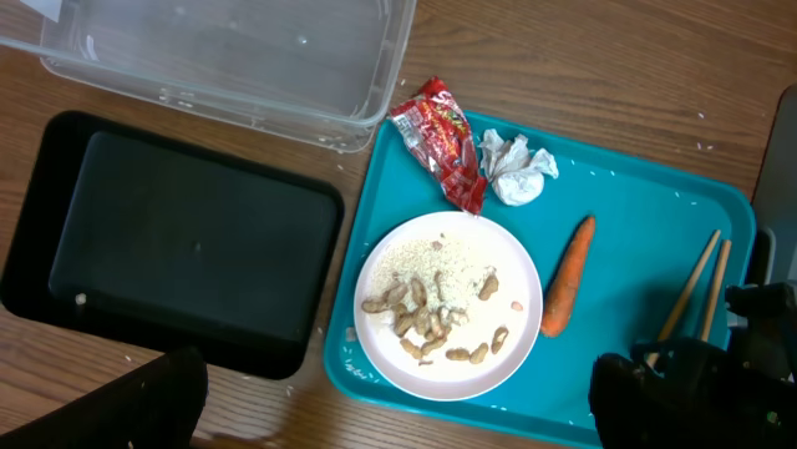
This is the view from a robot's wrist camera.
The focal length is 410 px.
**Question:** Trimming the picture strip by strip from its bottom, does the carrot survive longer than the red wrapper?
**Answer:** No

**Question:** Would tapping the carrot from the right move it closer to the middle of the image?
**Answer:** Yes

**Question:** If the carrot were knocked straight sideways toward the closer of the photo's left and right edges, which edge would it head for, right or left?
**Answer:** Right

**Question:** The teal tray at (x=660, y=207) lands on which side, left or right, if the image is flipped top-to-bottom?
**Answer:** Right

